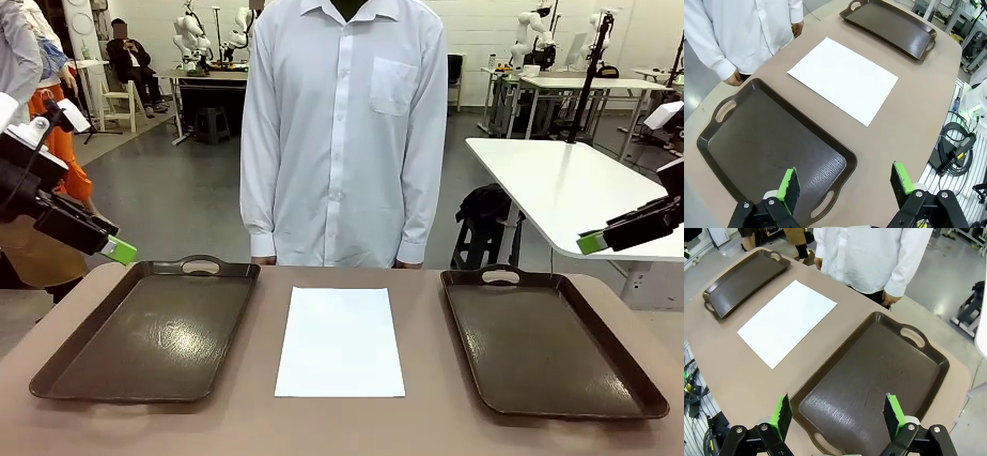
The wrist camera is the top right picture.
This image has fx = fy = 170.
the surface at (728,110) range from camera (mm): 450
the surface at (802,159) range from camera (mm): 413
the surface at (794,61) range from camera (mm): 539
